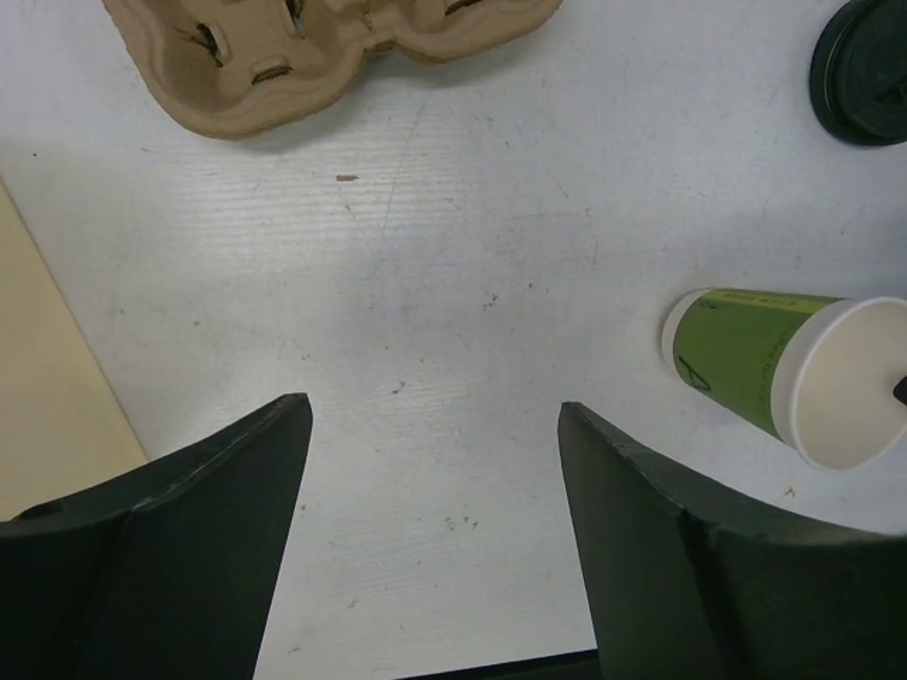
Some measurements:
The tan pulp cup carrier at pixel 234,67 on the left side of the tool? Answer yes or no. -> Yes.
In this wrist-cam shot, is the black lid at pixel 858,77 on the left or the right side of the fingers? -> Right.
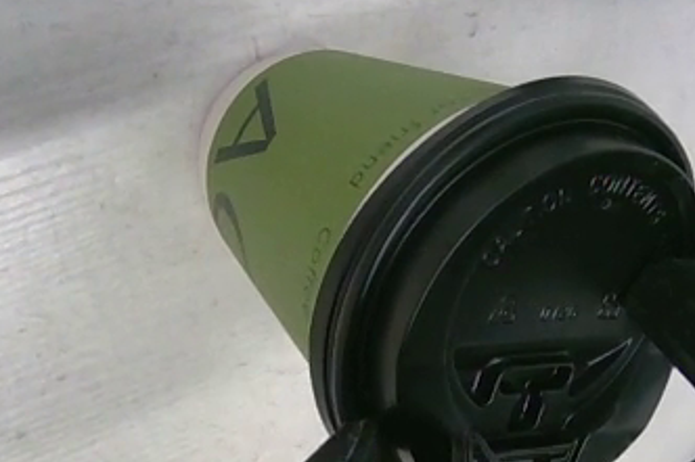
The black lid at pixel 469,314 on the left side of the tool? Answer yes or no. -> No.
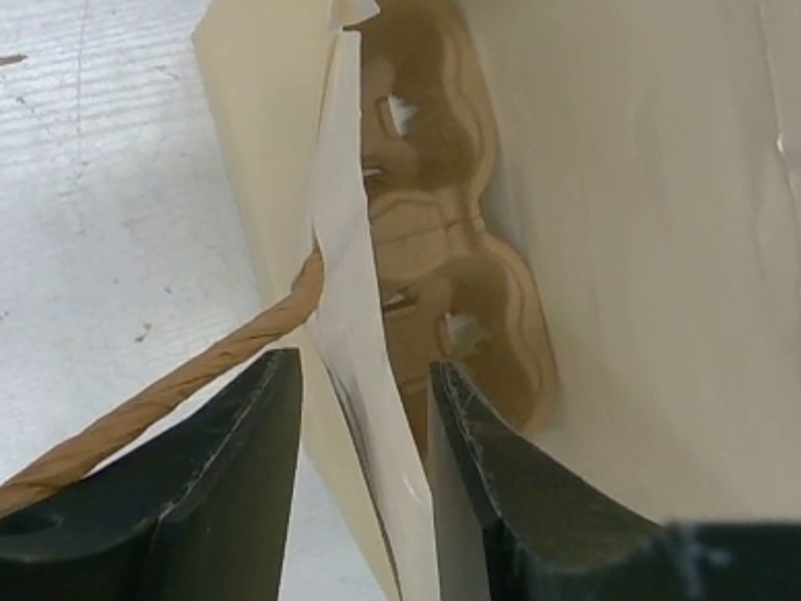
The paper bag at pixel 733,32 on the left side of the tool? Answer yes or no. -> No.
